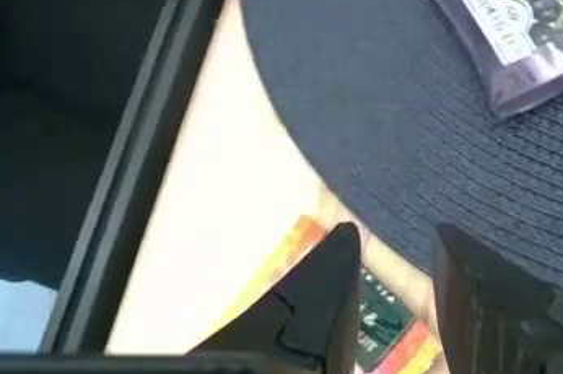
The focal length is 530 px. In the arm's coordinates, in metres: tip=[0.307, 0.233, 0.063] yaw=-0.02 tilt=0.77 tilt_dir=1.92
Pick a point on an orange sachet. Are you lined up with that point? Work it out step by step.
Orange sachet: at (384, 348)
Spot straight below the gripper: (454, 290)
Offset right in the image ≈ -0.024 m
Offset up in the image ≈ -0.017 m
Image right, in the arm's axes = (cos(yaw), sin(yaw)) = (cos(-0.02), sin(-0.02)) = (1.000, -0.020)
Image up, in the arm's axes = (-sin(yaw), cos(yaw)) = (0.020, 1.000)
Move = offset right * image right + offset up * image up = -0.024 * (1.000, -0.020) + (-0.017) * (0.020, 1.000) = (-0.024, -0.017) m
New position = tip + move = (0.307, 0.233) + (-0.024, -0.017) = (0.283, 0.216) m
Length of the move = sqrt((-0.024)^2 + (-0.017)^2) = 0.029 m
Lined up (within 0.02 m)? 0.029 >= 0.02, so no
